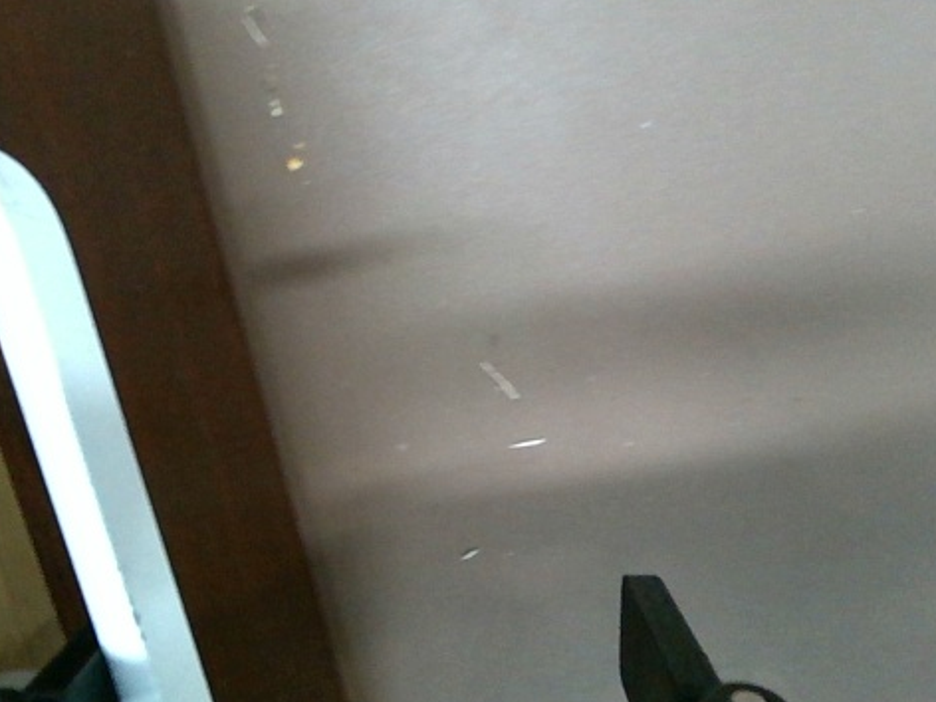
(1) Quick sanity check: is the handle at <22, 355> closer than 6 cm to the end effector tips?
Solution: No
